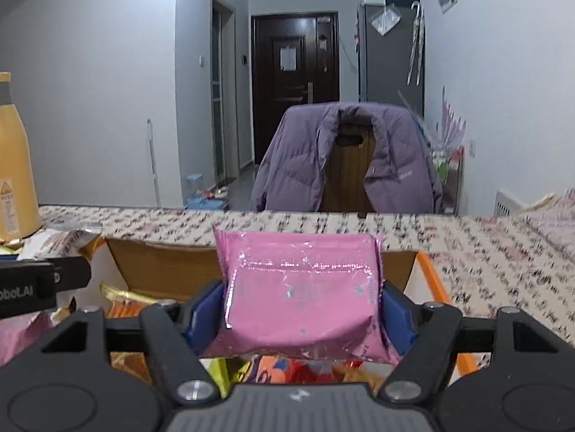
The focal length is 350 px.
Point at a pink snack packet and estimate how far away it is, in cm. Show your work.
Pixel: (300, 298)
Opposite edges: (224, 292), (379, 299)
Size in pixels = sqrt((379 - 224)**2 + (299 - 292)**2) = 155 px
Actual size ~ 5.8 cm
Distance = focal length * actual size / size in pixels = 350 * 5.8 / 155 = 13.1 cm
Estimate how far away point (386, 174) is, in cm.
109.0
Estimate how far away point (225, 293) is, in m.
0.129
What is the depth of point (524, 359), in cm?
5.8
